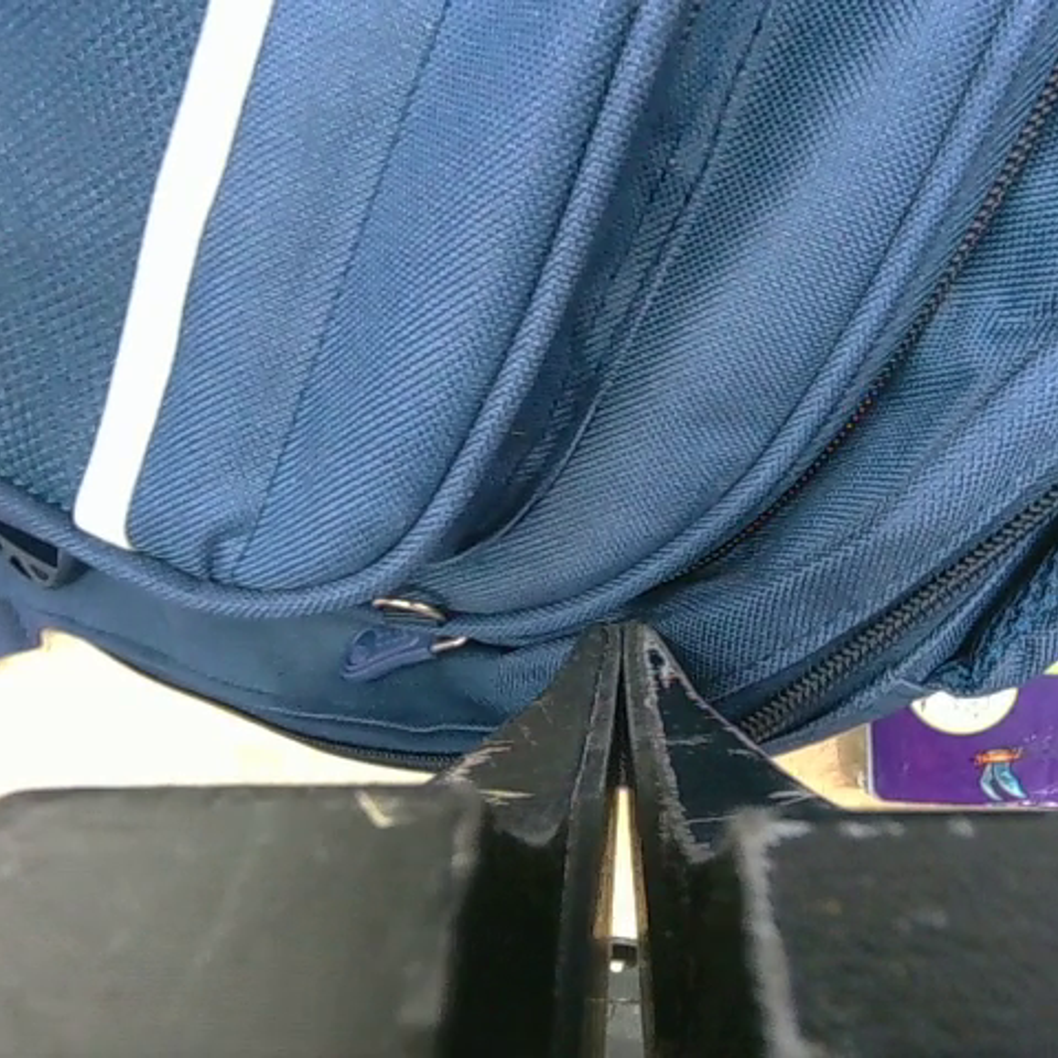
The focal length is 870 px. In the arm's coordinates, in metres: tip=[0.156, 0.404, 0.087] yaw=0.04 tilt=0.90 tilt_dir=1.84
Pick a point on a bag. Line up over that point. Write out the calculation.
Bag: at (371, 347)
Going straight down, the gripper lands at: (622, 647)
Offset right in the image ≈ -0.032 m
Offset up in the image ≈ 0.048 m
Image right, in the arm's axes = (cos(yaw), sin(yaw)) = (cos(0.04), sin(0.04)) = (0.999, 0.040)
Image up, in the arm's axes = (-sin(yaw), cos(yaw)) = (-0.040, 0.999)
Move = offset right × image right + offset up × image up = -0.032 × (0.999, 0.040) + 0.048 × (-0.040, 0.999) = (-0.034, 0.047) m
Target = tip + move = (0.156, 0.404) + (-0.034, 0.047) = (0.122, 0.451) m
Length of the move = √((-0.034)² + 0.047²) = 0.058 m
Lined up before moving (within 0.02 m)? 0.058 ≥ 0.02, so no
